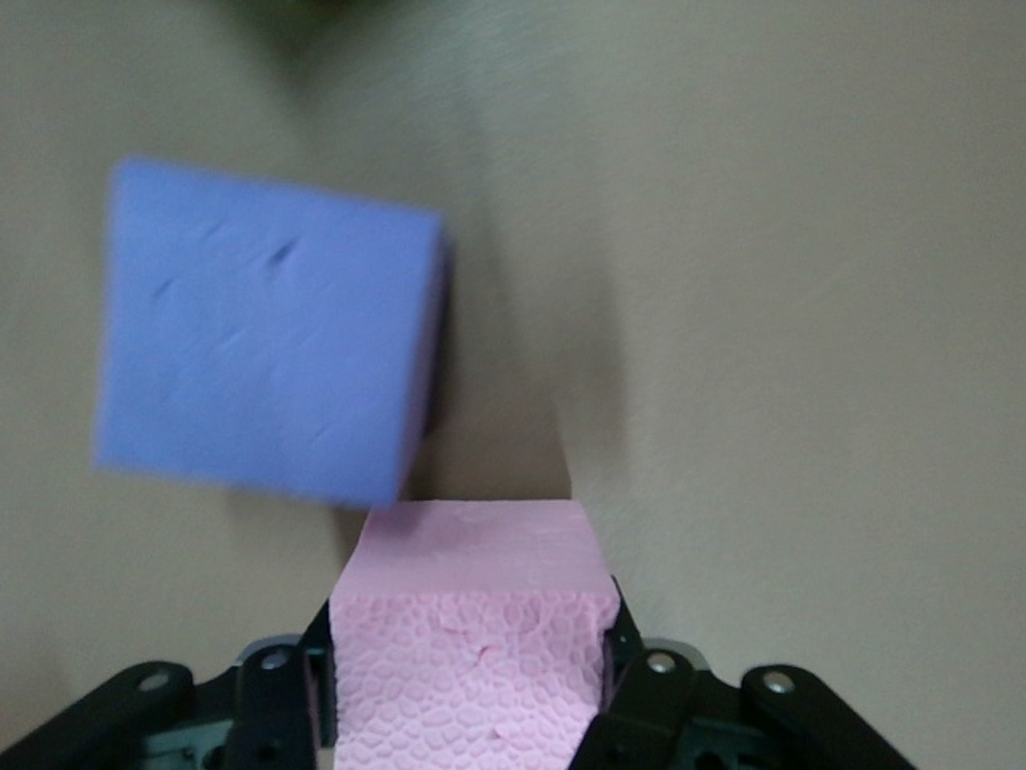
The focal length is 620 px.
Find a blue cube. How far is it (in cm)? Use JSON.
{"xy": [276, 308], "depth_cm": 11.7}
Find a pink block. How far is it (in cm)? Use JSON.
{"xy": [472, 608], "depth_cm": 12.2}
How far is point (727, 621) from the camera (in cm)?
20.2
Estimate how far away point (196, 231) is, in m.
0.113
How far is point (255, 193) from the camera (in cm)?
11.3
